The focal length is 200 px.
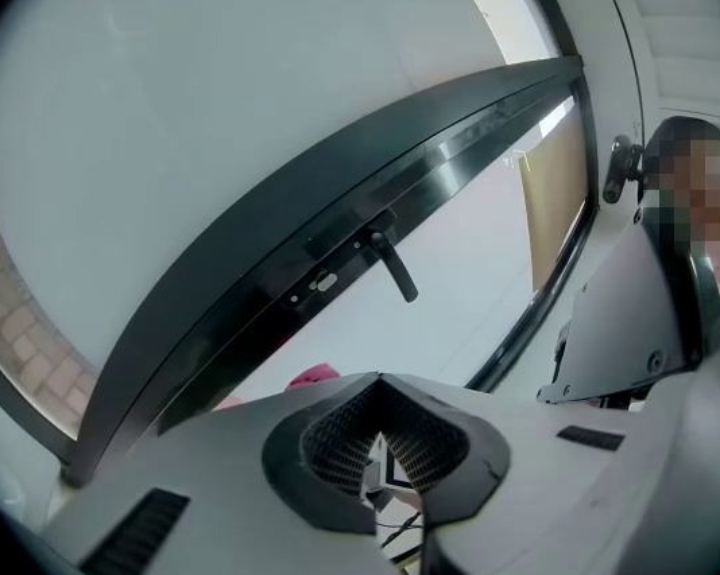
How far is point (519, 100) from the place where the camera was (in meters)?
0.26

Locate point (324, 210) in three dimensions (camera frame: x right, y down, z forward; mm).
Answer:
(-44, -90, 230)

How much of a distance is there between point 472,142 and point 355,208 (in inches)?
9.67

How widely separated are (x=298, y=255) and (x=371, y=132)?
0.18 metres

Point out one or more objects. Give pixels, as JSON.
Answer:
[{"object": "pink cloth", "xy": [310, 380]}, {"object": "black lever handle", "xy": [394, 267]}]

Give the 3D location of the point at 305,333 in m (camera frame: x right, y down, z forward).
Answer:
(-0.095, 0.080, 0.354)

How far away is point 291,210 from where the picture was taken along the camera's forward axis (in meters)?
0.22

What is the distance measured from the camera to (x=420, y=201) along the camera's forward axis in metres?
0.28

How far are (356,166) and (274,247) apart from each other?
0.451ft

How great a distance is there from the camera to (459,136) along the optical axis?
9.72 inches

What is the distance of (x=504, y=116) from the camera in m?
0.26

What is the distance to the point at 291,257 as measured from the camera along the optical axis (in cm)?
24.4

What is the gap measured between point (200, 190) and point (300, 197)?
0.16 metres

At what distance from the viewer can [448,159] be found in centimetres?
25.9

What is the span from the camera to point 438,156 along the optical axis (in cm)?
25.1
